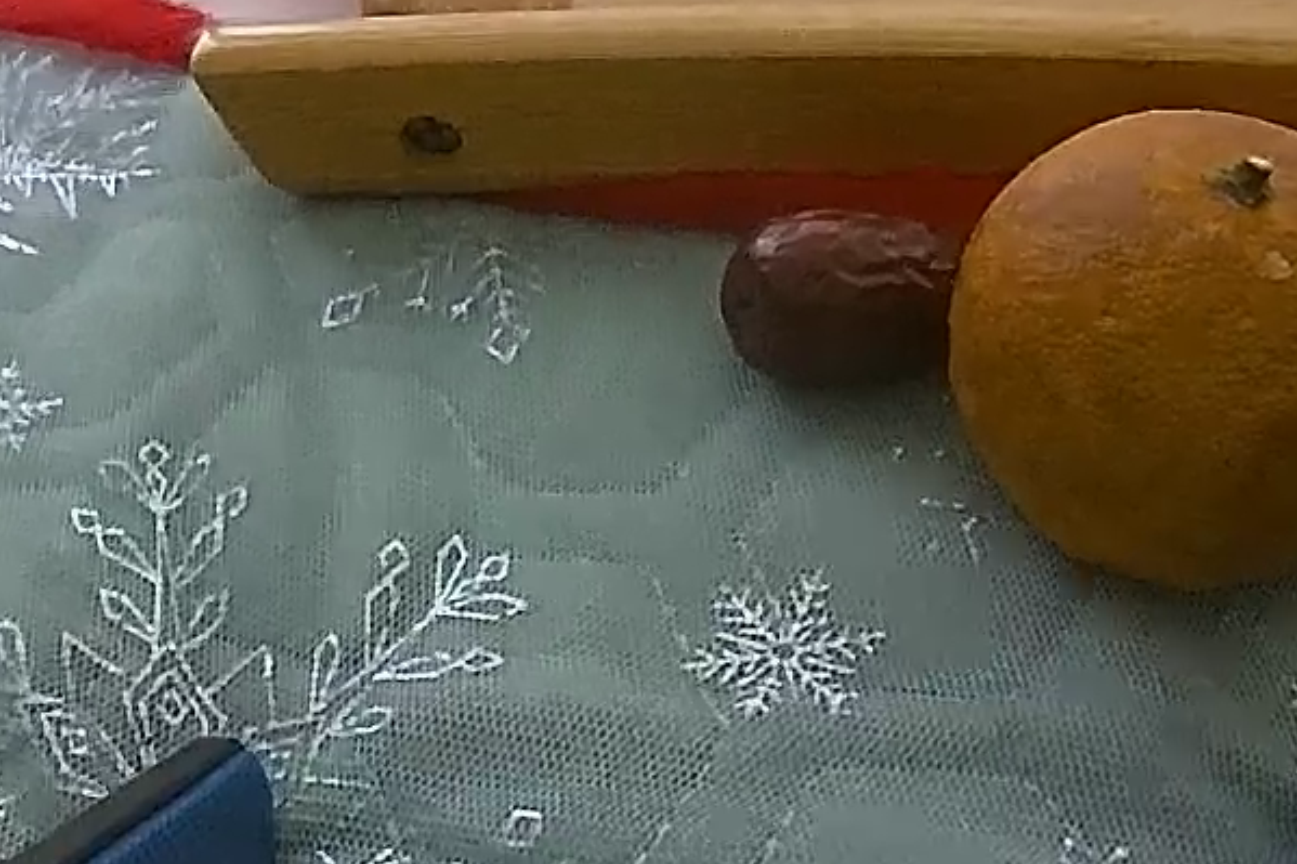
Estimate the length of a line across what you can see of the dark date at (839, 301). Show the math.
Actual size ~ 2.0 cm
Edges: (839, 211), (839, 390)
Apparent size = 390 - 211 = 179 px
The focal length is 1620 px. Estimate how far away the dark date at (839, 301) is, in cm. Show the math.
Distance from the camera = focal length * actual size / apparent size = 1620 * 2.0 / 179 = 18.1 cm
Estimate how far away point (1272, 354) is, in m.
0.145
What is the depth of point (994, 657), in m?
0.159
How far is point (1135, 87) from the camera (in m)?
0.194
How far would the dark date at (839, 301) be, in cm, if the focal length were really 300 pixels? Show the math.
Distance from the camera = focal length * actual size / apparent size = 300 * 2.0 / 179 = 3.4 cm
